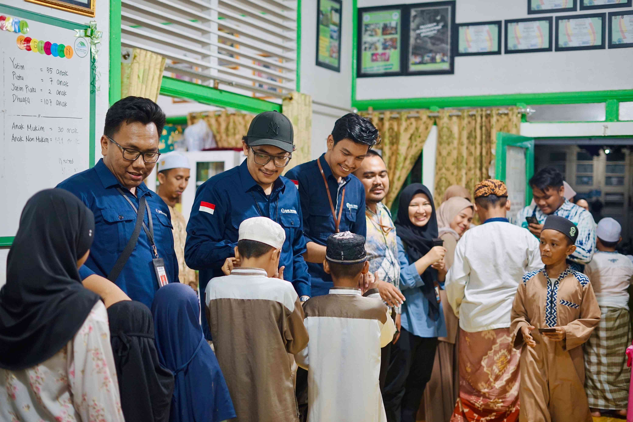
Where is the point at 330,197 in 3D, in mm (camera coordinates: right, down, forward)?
(67, -65, 2896)

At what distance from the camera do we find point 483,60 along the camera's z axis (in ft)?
21.8

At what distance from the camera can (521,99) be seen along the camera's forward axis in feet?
21.3

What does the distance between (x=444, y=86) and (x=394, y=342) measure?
4208 millimetres

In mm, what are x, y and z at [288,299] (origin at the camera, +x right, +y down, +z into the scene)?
(-100, 318, 2156)

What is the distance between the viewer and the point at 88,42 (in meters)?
3.43

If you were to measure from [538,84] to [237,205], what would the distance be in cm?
501

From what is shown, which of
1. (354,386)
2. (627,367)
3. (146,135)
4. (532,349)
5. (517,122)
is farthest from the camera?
(517,122)

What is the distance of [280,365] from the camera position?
2152 millimetres

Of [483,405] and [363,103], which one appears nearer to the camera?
[483,405]

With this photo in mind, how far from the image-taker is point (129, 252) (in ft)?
6.19

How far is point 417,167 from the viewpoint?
281 inches

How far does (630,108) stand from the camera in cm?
607

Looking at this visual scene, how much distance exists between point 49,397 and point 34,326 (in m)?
0.19

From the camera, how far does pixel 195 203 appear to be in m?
2.40

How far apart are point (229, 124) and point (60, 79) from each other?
10.3ft

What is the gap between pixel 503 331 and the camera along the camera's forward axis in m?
3.82

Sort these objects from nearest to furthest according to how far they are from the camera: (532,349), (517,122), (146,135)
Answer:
(146,135)
(532,349)
(517,122)

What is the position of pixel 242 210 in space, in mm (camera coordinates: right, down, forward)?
(-294, -3, 2404)

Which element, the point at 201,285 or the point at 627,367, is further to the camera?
the point at 627,367

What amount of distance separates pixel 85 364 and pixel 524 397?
282cm

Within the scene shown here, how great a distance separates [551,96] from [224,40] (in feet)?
11.3
